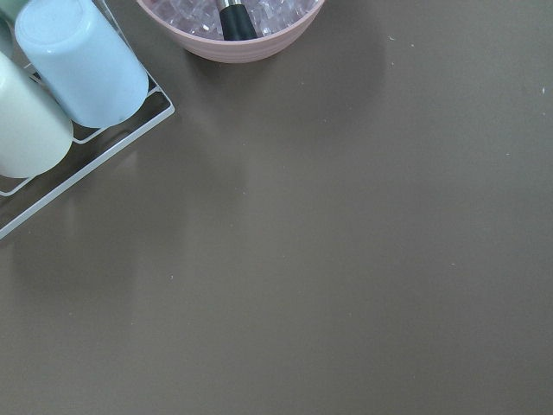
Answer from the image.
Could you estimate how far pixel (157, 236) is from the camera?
It's about 0.404 m away.
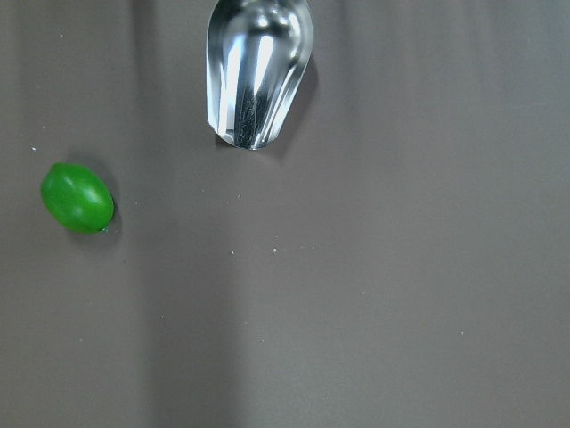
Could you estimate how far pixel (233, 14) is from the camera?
It's about 0.375 m away.
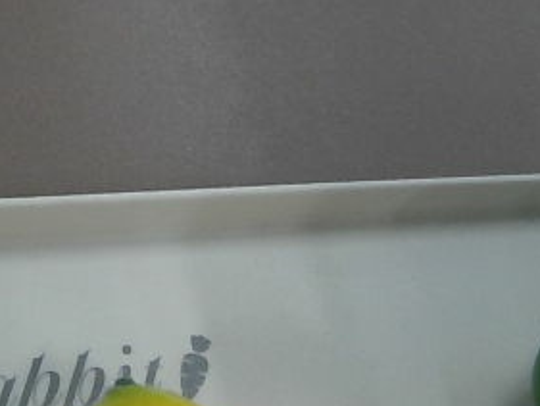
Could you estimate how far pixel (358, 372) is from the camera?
It's about 0.248 m away.
